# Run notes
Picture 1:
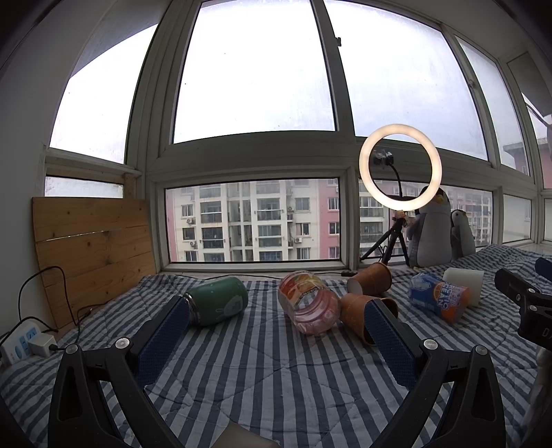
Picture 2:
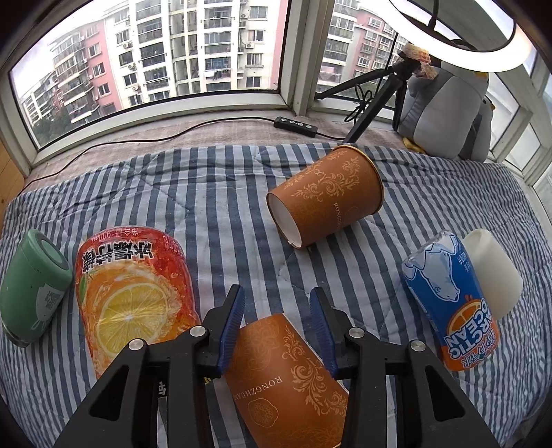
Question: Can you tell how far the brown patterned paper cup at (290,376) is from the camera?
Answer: 0.088 metres.

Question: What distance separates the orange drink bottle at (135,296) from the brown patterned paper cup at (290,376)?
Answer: 0.087 metres.

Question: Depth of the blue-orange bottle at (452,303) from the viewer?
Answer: 0.123 metres.

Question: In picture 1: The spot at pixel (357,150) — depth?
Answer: 0.633 metres.

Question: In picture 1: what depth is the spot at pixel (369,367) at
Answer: 0.212 metres.

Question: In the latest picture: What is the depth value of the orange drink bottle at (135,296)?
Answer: 0.086 metres.

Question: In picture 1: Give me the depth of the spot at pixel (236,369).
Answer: 0.231 metres.

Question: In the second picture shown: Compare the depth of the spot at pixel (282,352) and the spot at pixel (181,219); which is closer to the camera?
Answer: The spot at pixel (282,352).

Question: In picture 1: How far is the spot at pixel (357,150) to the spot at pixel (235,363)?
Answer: 0.680 metres.

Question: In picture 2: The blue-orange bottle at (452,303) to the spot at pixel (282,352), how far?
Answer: 0.144 metres.

